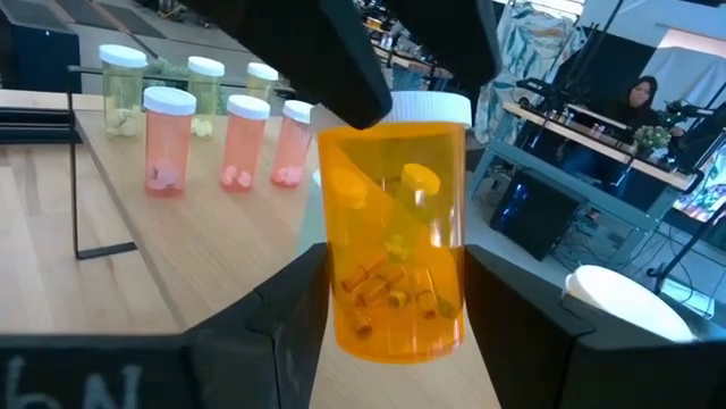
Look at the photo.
Length of the upright orange bottle (longest side) in cm? Roughly is fine. Digits only.
Answer:
6
From this photo, how wide is the upright orange bottle in cm? Roughly is fine. Digits only.
Answer:
4
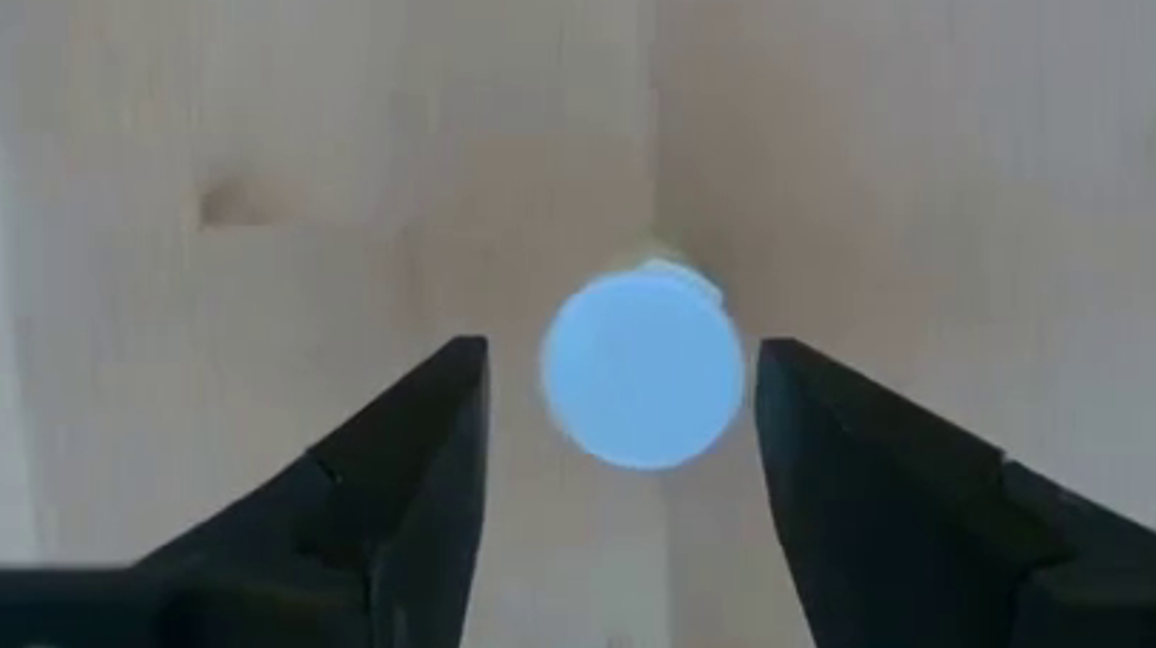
From this photo, how wide is the yellowish bottle in cm? Roughly is fine. Digits only.
Answer:
3
